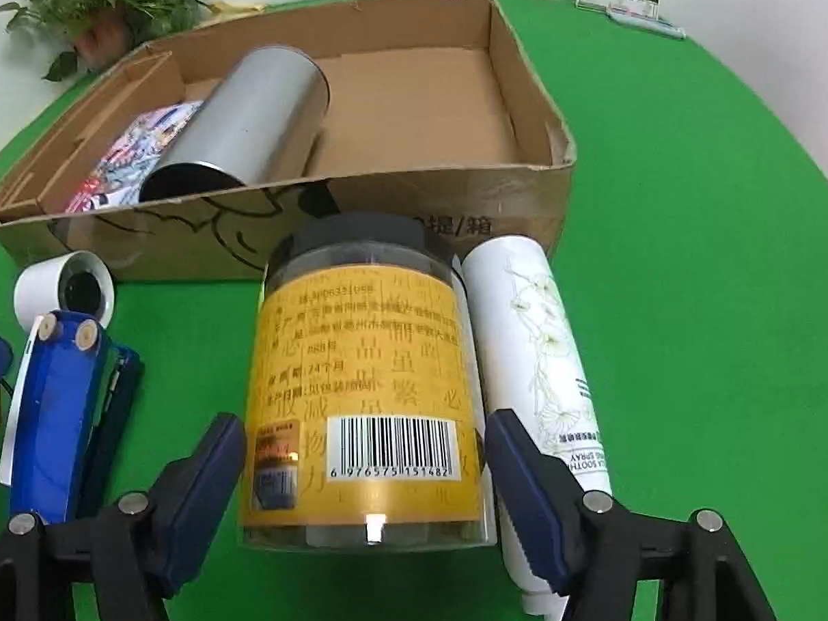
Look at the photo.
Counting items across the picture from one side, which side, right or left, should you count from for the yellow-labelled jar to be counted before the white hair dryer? Right
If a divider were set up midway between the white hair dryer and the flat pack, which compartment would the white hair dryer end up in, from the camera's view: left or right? Left
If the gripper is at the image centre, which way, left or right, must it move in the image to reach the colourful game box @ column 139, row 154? Left
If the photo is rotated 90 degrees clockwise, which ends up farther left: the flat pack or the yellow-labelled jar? The yellow-labelled jar
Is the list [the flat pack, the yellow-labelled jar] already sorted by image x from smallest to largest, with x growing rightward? No
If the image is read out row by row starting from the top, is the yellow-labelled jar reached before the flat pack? No
